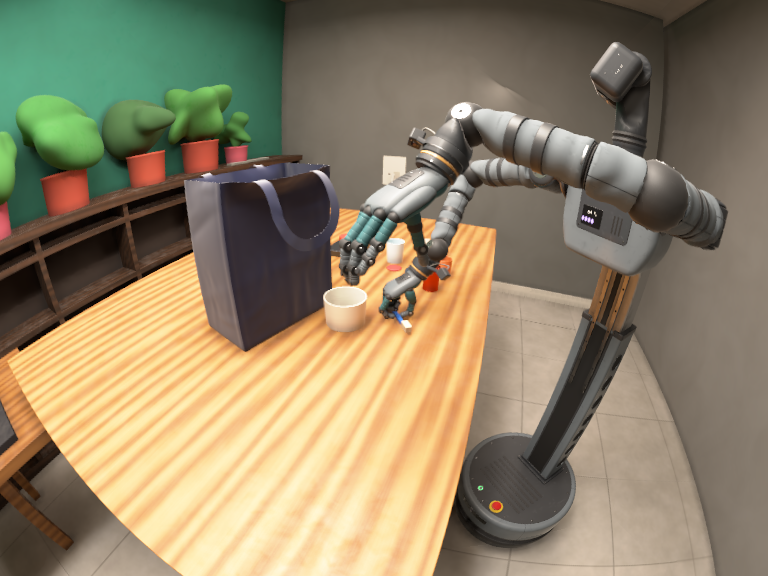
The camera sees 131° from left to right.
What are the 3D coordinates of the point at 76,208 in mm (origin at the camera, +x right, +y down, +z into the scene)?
(-1423, -368, 1060)

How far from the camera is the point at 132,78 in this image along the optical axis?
4.268 ft

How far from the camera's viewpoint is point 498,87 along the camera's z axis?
83.64 inches

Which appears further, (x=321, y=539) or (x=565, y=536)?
(x=565, y=536)

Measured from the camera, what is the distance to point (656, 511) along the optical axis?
35.47 inches

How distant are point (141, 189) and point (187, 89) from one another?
35.73 inches

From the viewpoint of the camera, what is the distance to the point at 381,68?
233.4 centimetres

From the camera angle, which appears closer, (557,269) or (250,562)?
(250,562)

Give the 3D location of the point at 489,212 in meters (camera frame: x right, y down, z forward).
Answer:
(0.850, -0.608, 2.569)

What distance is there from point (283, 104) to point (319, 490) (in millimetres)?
3162

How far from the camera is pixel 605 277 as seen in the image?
28.07 inches

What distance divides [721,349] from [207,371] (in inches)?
85.46

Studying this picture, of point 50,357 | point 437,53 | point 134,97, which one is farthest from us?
point 437,53

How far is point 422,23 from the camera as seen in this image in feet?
6.774

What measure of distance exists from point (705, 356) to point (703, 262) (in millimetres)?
562

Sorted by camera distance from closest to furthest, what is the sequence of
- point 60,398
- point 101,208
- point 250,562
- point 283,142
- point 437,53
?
point 250,562, point 60,398, point 101,208, point 437,53, point 283,142

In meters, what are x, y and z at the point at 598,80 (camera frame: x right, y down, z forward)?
(0.379, -0.367, 0.428)

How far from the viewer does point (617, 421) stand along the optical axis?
1431 millimetres

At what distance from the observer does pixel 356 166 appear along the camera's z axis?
2.774 meters

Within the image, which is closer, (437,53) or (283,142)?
(437,53)

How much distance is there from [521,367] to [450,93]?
2.050 m

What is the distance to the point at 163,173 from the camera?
154.4cm

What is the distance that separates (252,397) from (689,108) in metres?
2.899
